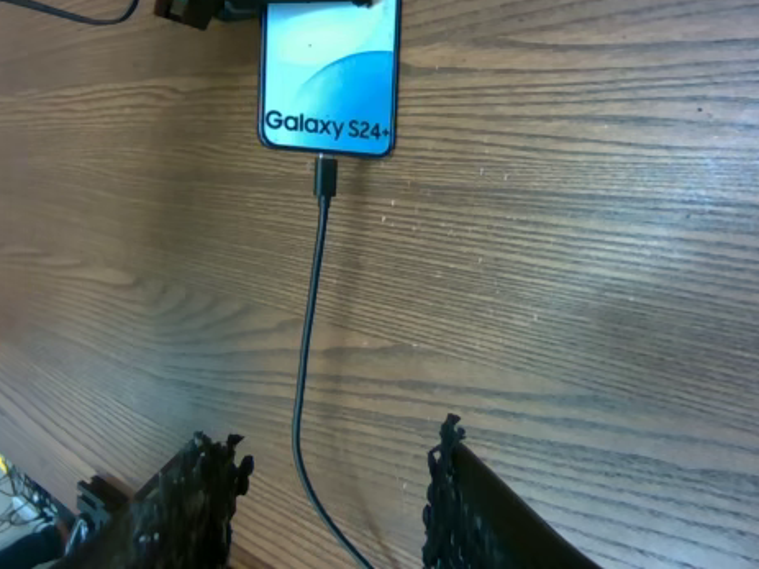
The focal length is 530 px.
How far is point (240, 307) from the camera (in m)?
0.38
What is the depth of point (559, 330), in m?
0.25
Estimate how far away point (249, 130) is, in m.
0.36
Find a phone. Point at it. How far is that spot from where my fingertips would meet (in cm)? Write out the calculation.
Where the fingertips would meet: pixel (336, 466), depth ≈ 9.5 cm
Phone: pixel (330, 41), depth ≈ 29.2 cm
Ahead = object depth − fingertip depth = 29.2 − 9.5 = 19.7 cm
Right of the fingertips ≈ -0.4 cm
Down from the fingertips ≈ -16.1 cm
Total distance = √(ahead² + right² + down²) = √(19.7² + (-0.4)² + (-16.1)²) = 25.4 cm
